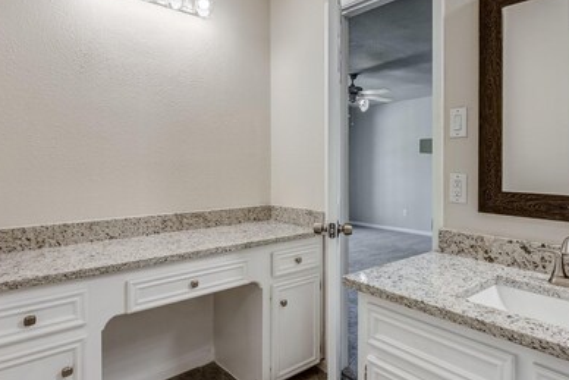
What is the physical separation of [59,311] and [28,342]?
12 cm

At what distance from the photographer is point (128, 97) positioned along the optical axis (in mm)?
2100

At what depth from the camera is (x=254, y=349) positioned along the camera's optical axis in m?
2.19

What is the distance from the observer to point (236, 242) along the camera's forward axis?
2.00m

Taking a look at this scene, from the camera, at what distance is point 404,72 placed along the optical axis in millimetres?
4708

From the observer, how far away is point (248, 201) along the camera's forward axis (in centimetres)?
257

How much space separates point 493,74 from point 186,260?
4.84ft

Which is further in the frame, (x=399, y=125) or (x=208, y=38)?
(x=399, y=125)

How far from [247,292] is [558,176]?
1.57 meters

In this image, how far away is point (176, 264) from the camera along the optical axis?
184cm

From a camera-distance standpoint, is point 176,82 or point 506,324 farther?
point 176,82

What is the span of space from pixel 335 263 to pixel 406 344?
578 mm

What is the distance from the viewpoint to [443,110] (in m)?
1.60

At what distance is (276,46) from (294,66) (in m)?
0.24

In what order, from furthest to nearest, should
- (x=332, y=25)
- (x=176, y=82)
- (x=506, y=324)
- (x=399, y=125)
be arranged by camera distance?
(x=399, y=125), (x=176, y=82), (x=332, y=25), (x=506, y=324)

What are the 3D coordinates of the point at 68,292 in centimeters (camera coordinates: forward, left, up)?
(160, 76, -36)

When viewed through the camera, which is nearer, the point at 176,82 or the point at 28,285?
the point at 28,285

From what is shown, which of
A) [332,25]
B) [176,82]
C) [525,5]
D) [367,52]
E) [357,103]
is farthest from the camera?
[357,103]

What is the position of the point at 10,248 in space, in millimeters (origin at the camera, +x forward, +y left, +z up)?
(1865, 1115, -228)

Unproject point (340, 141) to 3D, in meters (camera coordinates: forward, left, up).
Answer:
(1.76, -0.26, 0.22)

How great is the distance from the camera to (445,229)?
1.62 m

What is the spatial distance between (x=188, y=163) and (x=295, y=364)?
1225mm

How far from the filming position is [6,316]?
1.50m
